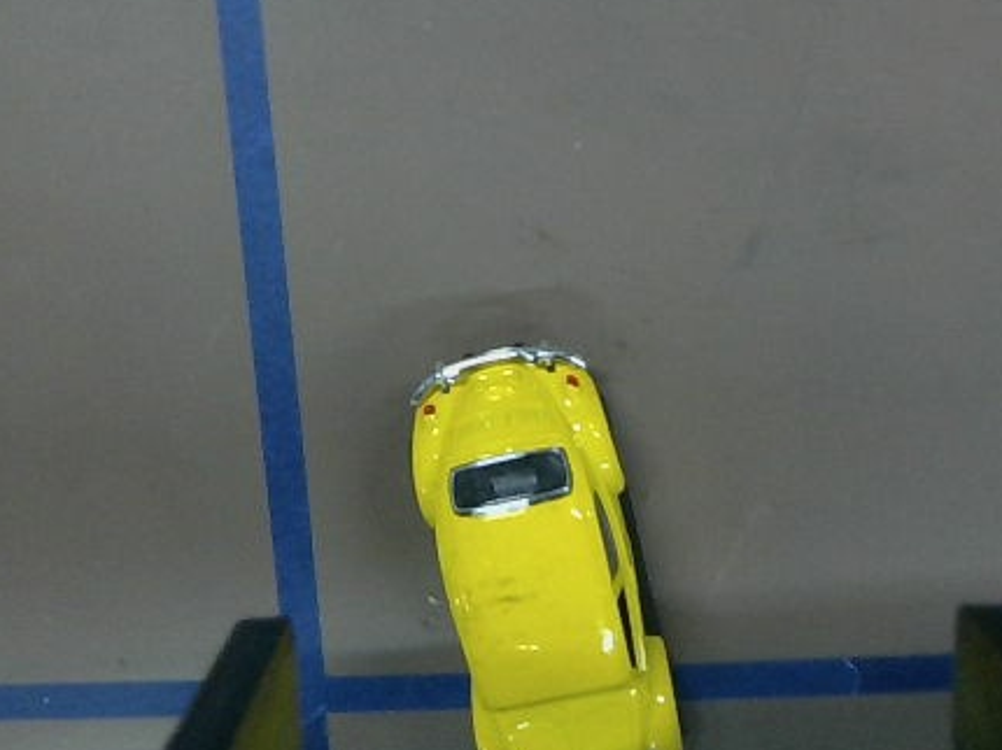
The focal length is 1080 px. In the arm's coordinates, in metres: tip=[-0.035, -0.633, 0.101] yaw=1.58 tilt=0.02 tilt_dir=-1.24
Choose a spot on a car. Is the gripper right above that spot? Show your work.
Car: pixel (520, 483)
Where the gripper would land: (600, 468)
Error right in the image ≈ -0.017 m
Error up in the image ≈ -0.001 m
Image right, in the arm's axes = (cos(yaw), sin(yaw)) = (cos(1.58), sin(1.58)) = (-0.009, 1.000)
Image up, in the arm's axes = (-sin(yaw), cos(yaw)) = (-1.000, -0.009)
Move = error right * image right + error up * image up = -0.017 * (-0.009, 1.000) + (-0.001) * (-1.000, -0.009) = (0.001, -0.017) m
Target = tip + move = (-0.035, -0.633) + (0.001, -0.017) = (-0.034, -0.650) m
Length of the move = sqrt(0.001^2 + (-0.017)^2) = 0.017 m
Lined up (within 0.02 m)? 0.017 < 0.02, so yes
